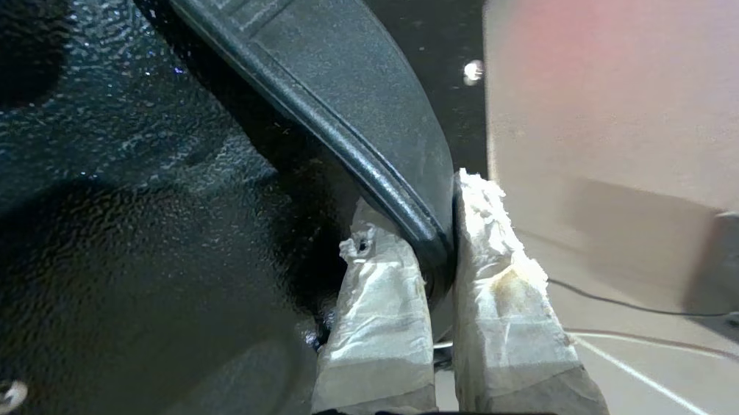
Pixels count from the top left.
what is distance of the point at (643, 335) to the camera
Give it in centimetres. about 62.2 centimetres
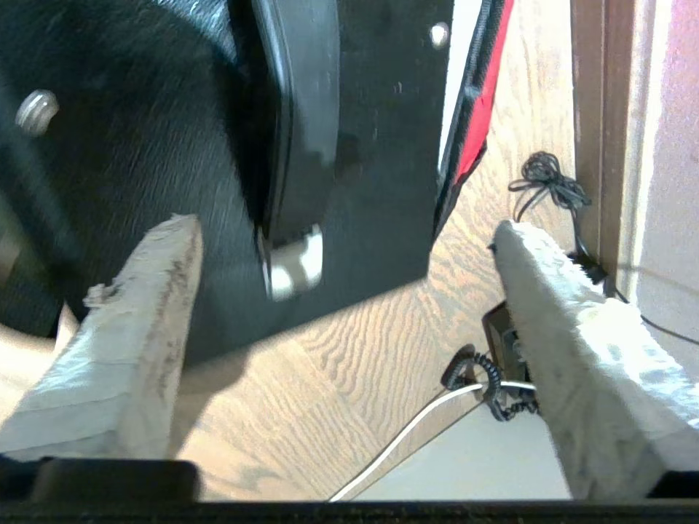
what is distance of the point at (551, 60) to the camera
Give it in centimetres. about 44.7 centimetres
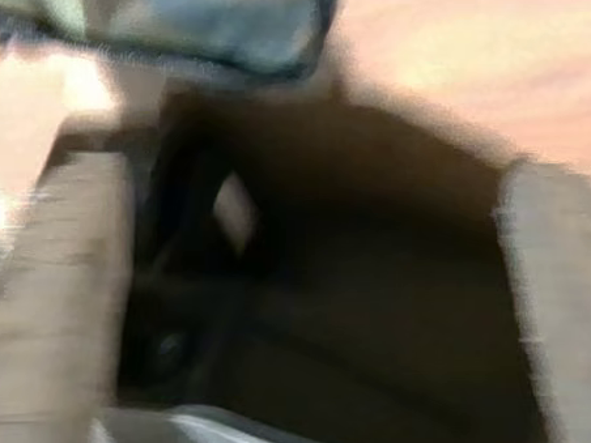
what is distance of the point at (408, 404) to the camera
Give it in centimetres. about 44.1 centimetres
